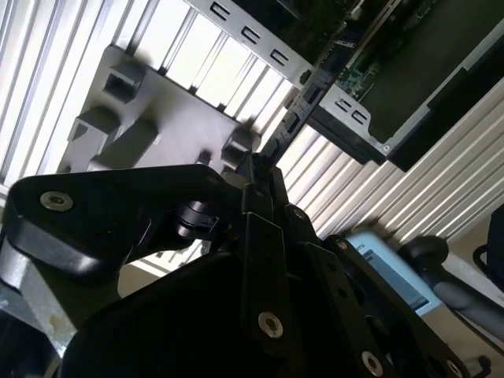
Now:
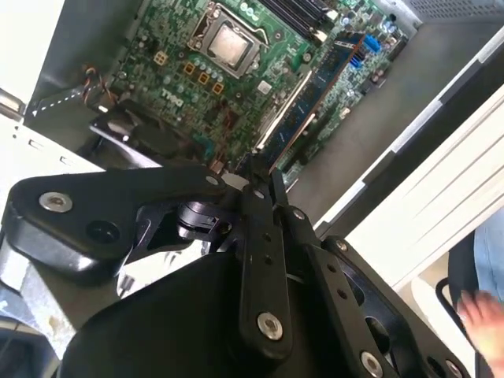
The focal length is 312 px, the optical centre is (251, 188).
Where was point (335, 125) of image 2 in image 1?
[425, 11]
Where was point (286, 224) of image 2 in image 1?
on the gripper
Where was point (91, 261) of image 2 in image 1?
on the gripper
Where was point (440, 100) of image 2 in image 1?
out of view
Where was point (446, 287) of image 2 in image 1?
[484, 254]
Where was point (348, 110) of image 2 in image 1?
out of view
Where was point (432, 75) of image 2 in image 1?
out of view
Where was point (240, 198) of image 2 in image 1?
on the gripper
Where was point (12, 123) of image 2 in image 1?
out of view
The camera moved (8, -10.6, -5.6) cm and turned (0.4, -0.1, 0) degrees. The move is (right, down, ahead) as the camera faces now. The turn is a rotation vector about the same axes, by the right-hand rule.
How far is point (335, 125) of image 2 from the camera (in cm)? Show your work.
Match in image 1: (425, 11)
Lens distortion: small
Corrected for the turn = (425, 11) rotated by (-0.4, 0.1, 0) degrees = (425, 14)
Disparity in y = 14 - 125 = -111 px
Pixels from centre = 14 - 188 = -174 px
Depth = (focal length * move down - pixels from centre * move ahead) / disparity = (312 * (-10.6) - (-174) * (-5.6)) / (-111) = (-3307.2 - 974.4) / (-111) = -4281.6 / (-111) = 38.6 cm
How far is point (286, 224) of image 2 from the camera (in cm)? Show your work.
Match in image 1: it moves with the camera, so can't triangulate
Estimated depth ≈ 11.7 cm
